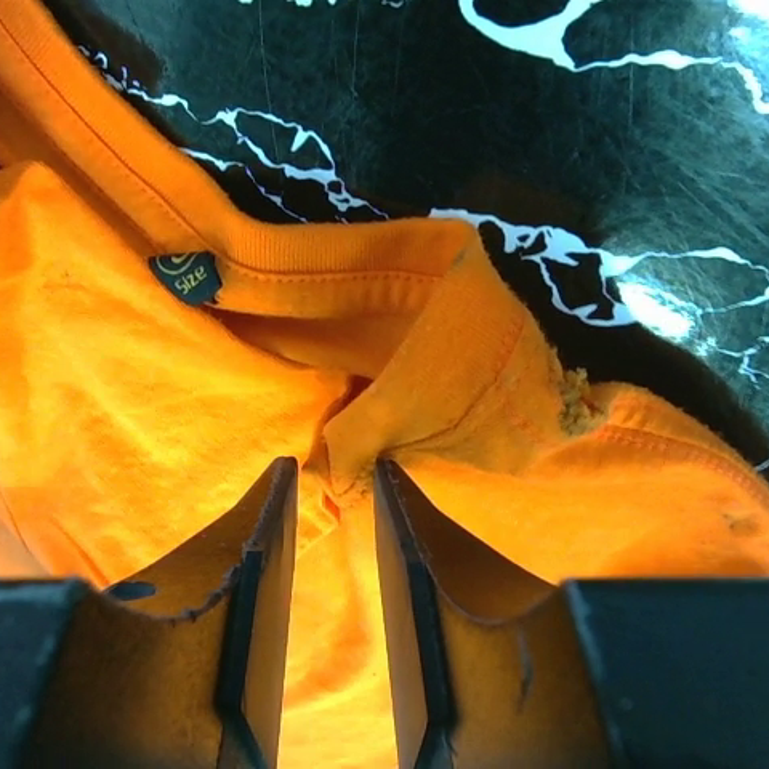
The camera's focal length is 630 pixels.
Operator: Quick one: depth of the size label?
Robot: 140 millimeters
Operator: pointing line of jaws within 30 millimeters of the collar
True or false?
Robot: false
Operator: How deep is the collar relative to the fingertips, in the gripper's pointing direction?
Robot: 25 millimeters
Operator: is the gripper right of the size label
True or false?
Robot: true
